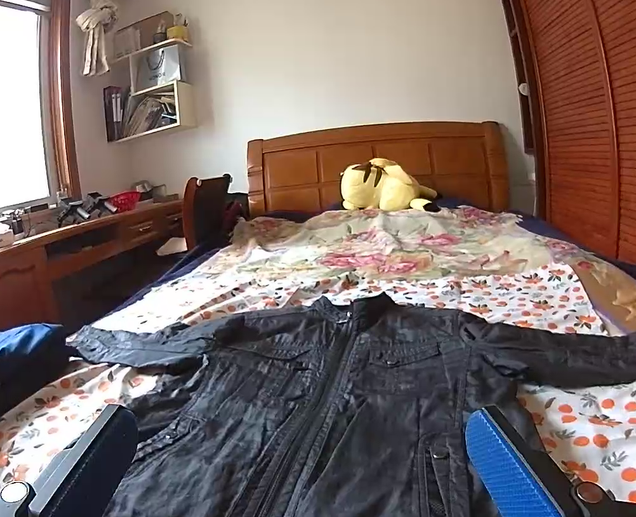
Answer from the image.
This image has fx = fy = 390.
Operator: For this image, determine the depth of the spot at pixel (261, 150). Report lengths in meters.
Robot: 2.22 meters
Operator: So is the spot at pixel (398, 422) further from the camera than 0.59 meters, would you say?
Robot: no
Operator: What depth does the camera see the spot at pixel (122, 175) at (meters)?
Robot: 2.28 meters
